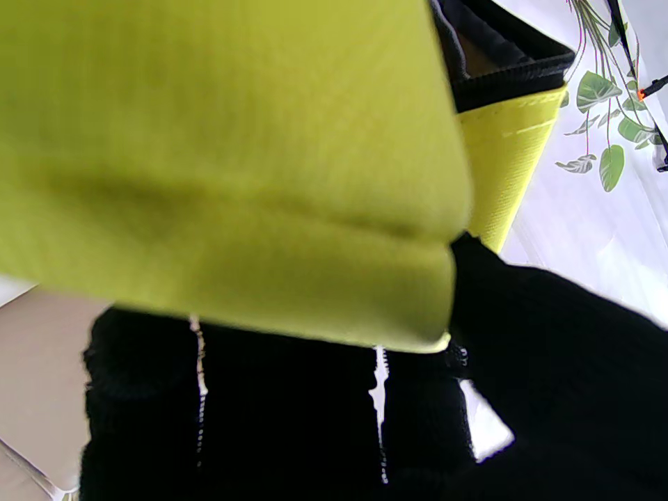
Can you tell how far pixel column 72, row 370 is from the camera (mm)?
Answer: That's 448mm.
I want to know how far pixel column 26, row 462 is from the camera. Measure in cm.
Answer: About 41.2cm.
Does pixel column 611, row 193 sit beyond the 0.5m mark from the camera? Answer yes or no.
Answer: yes
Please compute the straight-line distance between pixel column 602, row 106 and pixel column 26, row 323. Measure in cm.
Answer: I get 100.1cm.
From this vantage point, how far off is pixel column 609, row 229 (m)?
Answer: Around 0.725m.
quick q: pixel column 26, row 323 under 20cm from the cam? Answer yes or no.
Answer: no
